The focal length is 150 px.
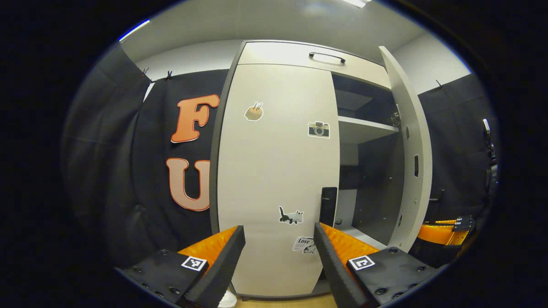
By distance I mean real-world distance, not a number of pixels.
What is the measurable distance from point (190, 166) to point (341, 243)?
777 millimetres

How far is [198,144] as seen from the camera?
2.315ft

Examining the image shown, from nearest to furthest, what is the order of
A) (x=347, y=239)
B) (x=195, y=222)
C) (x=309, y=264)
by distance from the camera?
(x=347, y=239) < (x=309, y=264) < (x=195, y=222)

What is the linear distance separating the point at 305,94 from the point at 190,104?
0.729m

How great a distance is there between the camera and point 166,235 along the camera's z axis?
23.55 inches

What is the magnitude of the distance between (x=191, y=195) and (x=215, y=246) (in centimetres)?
71.4

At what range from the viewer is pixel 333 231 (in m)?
0.120

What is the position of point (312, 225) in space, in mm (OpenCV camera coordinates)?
(81, 174, 274)

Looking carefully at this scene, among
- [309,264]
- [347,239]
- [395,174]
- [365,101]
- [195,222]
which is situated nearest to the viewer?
[347,239]

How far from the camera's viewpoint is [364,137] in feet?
1.535

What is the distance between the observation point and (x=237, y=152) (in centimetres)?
29.1

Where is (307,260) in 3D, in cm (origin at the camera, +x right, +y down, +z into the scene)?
(7.9, 29.5, 26.3)

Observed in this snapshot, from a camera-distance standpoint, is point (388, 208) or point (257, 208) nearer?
point (257, 208)

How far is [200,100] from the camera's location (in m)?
0.741

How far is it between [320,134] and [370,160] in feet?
1.221

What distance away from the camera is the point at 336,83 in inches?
15.18

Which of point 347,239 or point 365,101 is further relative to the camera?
point 365,101

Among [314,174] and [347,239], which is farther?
[314,174]

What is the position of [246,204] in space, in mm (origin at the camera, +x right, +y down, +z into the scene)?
(-58, 115, 278)

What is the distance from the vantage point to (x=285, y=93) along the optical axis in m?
0.311

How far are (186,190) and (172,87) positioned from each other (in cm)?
77.3

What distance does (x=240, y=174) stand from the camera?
28.6 centimetres

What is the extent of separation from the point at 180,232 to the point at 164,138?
0.642 metres
